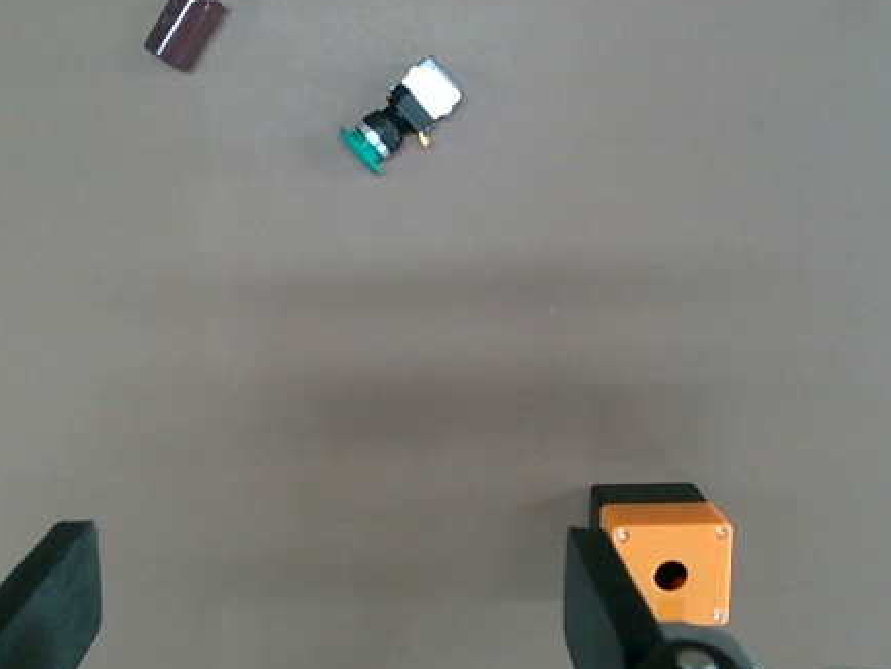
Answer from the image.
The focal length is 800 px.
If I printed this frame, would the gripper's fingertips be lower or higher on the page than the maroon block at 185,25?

lower

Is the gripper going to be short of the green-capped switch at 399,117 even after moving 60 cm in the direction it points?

no

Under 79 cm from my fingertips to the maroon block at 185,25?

yes

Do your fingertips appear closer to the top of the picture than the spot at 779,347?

no

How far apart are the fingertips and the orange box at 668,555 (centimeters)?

41.9 cm

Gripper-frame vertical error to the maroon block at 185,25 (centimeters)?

up by 16.5 cm

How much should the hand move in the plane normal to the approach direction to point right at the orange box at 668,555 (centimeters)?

right by 19.3 cm, then down by 17.4 cm

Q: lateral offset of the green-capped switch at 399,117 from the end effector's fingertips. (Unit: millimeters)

right by 19 mm

